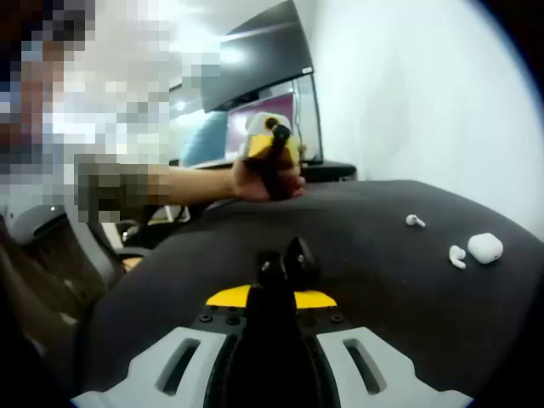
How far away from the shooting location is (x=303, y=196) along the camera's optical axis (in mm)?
442

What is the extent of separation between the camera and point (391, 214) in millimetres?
256

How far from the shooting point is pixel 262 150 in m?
0.163

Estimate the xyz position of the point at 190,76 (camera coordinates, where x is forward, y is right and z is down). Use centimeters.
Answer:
(200.6, -123.5, -194.4)

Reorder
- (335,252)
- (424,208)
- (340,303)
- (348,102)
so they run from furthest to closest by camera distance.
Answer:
(348,102), (424,208), (335,252), (340,303)

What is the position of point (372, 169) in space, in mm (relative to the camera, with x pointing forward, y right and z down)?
(922, 590, -207)

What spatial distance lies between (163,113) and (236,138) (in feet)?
8.253

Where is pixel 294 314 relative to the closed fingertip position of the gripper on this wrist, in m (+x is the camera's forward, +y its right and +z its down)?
(-0.049, 0.000, 0.001)

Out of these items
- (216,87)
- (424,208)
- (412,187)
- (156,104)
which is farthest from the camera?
(156,104)

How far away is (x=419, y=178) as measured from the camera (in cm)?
50.1

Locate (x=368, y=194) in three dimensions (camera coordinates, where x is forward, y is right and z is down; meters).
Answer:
(0.400, 0.240, -0.026)

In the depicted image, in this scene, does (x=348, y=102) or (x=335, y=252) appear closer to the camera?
(x=335, y=252)

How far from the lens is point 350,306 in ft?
0.345

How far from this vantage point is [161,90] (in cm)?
210.8

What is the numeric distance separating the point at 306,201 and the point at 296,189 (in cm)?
12.1

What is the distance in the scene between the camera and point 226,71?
0.639m

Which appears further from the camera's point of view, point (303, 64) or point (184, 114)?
point (184, 114)

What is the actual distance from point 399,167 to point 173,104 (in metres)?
3.013

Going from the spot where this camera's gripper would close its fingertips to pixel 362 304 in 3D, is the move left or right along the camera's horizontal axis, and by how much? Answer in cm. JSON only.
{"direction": "right", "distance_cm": 5.5}

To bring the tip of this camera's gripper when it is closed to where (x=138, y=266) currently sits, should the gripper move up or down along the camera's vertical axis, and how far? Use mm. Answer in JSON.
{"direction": "down", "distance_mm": 24}

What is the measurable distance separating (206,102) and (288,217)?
812 mm

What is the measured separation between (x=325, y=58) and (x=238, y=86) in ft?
4.379

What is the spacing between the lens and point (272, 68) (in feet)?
1.669

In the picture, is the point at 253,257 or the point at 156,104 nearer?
the point at 253,257

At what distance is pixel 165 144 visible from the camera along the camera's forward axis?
2428 millimetres

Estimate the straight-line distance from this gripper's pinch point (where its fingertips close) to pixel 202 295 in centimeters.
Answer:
7.5

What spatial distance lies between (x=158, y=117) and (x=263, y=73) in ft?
8.919
